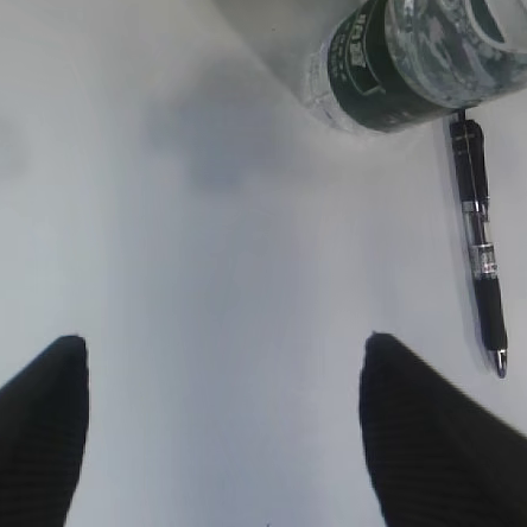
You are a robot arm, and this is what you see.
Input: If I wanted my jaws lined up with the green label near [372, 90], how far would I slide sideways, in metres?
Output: right 0.06
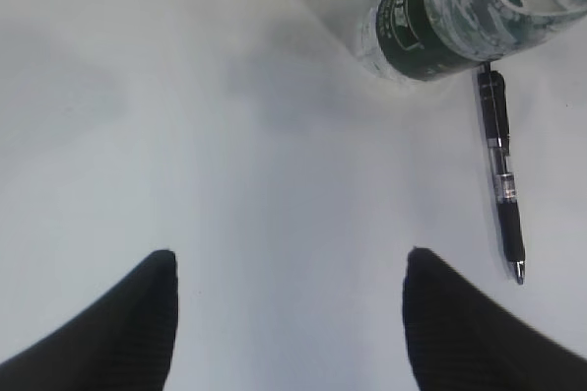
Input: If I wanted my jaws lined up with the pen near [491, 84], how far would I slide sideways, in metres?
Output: right 0.13
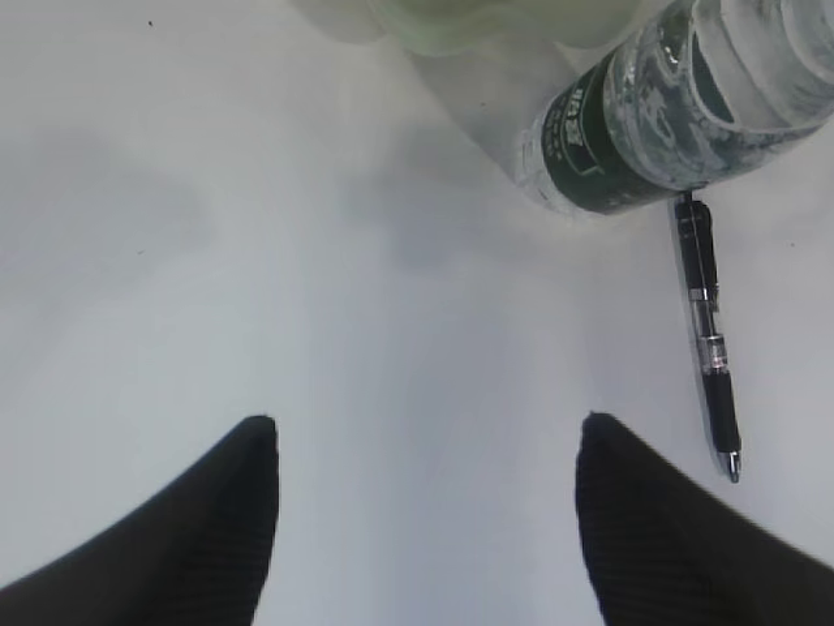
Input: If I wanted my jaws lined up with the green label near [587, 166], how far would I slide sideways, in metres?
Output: right 0.06
